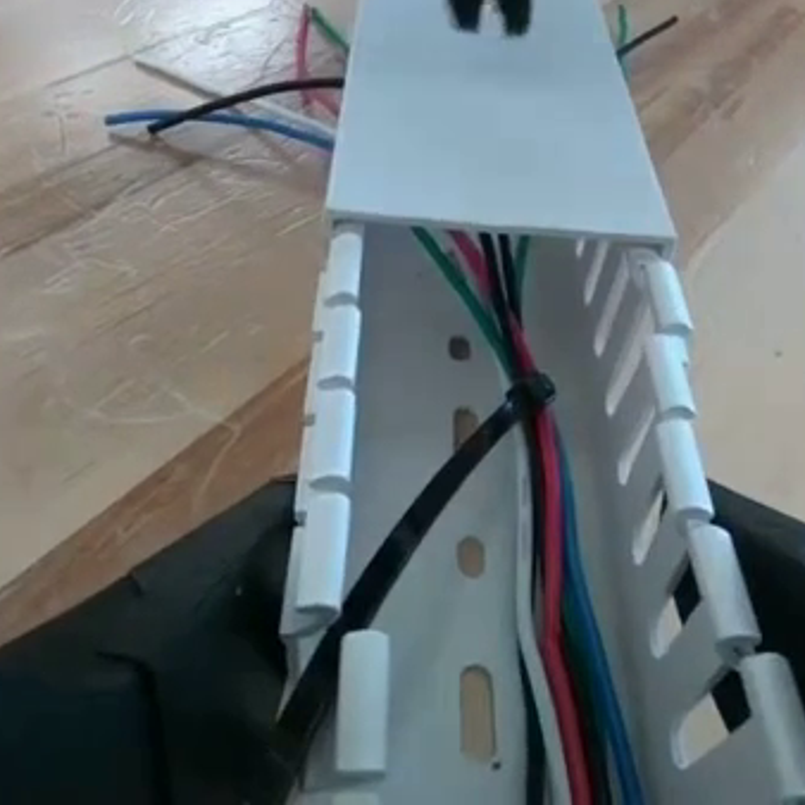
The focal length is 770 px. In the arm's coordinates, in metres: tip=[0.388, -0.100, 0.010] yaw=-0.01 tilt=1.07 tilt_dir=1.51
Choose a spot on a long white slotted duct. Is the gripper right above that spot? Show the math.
Long white slotted duct: pixel (479, 660)
Going straight down, the gripper lands at: (482, 570)
Error right in the image ≈ -0.001 m
Error up in the image ≈ -0.014 m
Image right, in the arm's axes = (cos(yaw), sin(yaw)) = (cos(-0.01), sin(-0.01)) = (1.000, -0.010)
Image up, in the arm's axes = (-sin(yaw), cos(yaw)) = (0.010, 1.000)
Move = error right × image right + error up × image up = -0.001 × (1.000, -0.010) + (-0.014) × (0.010, 1.000) = (-0.001, -0.014) m
Goal = tip + move = (0.388, -0.100) + (-0.001, -0.014) = (0.387, -0.114) m
Distance to move = √((-0.001)² + (-0.014)²) = 0.014 m
Lined up (within 0.02 m)? 0.014 < 0.02, so yes
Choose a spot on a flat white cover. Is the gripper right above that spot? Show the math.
Flat white cover: pixel (479, 125)
Going straight down, the gripper lands at: (482, 570)
Error right in the image ≈ -0.005 m
Error up in the image ≈ 0.052 m
Image right, in the arm's axes = (cos(yaw), sin(yaw)) = (cos(-0.01), sin(-0.01)) = (1.000, -0.010)
Image up, in the arm's axes = (-sin(yaw), cos(yaw)) = (0.010, 1.000)
Move = error right × image right + error up × image up = -0.005 × (1.000, -0.010) + 0.052 × (0.010, 1.000) = (-0.004, 0.052) m
Goal = tip + move = (0.388, -0.100) + (-0.004, 0.052) = (0.384, -0.048) m
Distance to move = √((-0.004)² + 0.052²) = 0.052 m
Lined up (within 0.02 m)? 0.052 ≥ 0.02, so no
